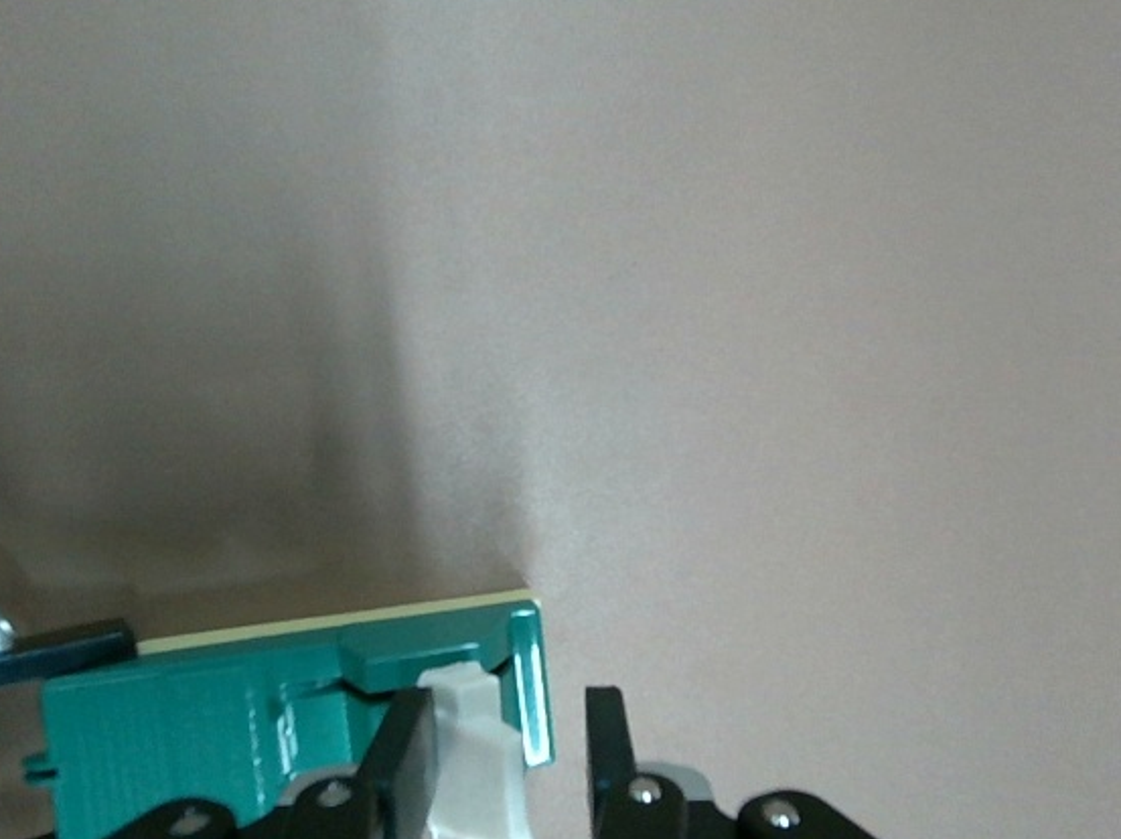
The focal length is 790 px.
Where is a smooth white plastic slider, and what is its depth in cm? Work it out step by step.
Position in the image: (479, 825)
Edge pixels: (439, 769), (523, 761)
Span in the image = sqrt((523 - 439)^2 + (769 - 761)^2) = 84 px
Physical span: about 1.8 cm
Distance = focal length * physical span / span in the image = 790 * 1.8 / 84 = 16.9 cm
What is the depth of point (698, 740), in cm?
24.4
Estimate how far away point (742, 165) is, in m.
0.243
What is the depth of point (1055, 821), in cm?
27.2
